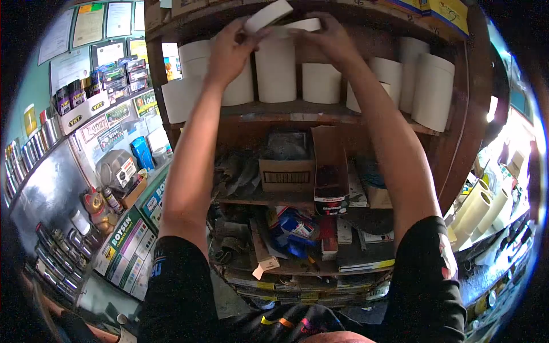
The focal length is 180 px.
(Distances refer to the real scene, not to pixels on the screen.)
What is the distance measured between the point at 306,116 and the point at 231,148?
296 millimetres

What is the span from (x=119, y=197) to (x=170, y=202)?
815 millimetres

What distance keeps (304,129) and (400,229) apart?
1.235ft

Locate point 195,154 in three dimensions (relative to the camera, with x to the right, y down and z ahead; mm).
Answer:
(-120, -40, 251)

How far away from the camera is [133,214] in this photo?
85.4 cm

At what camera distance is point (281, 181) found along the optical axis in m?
0.484

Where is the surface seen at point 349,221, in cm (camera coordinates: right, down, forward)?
(27.1, 15.0, 57.0)

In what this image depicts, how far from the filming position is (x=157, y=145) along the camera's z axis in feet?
3.533

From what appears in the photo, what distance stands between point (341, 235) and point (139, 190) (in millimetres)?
1107

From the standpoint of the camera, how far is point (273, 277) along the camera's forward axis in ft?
2.083

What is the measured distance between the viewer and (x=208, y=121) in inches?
9.87

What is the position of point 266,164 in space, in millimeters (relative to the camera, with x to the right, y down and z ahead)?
(-18, -39, 463)

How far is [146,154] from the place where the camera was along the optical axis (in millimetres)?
968

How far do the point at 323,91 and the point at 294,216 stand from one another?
38.5cm

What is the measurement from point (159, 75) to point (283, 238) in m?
0.583

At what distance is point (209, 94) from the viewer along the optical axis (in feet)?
0.777

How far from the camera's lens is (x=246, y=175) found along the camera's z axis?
472mm

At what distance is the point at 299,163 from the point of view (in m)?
0.465
